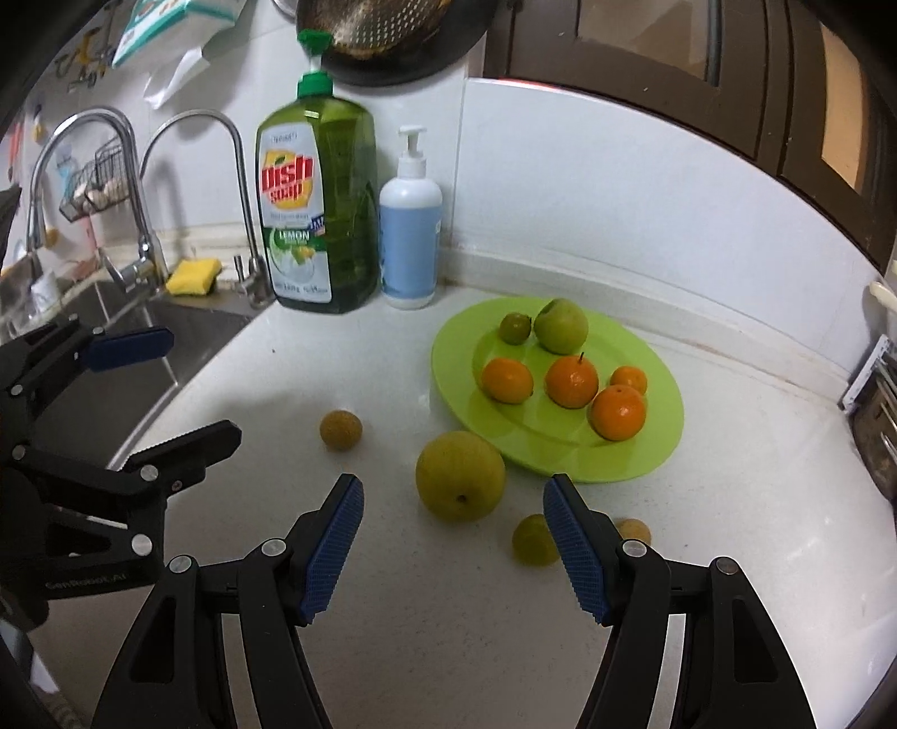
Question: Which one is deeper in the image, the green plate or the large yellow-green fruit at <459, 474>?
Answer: Farther: the green plate

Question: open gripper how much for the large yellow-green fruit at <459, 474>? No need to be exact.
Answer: 5cm

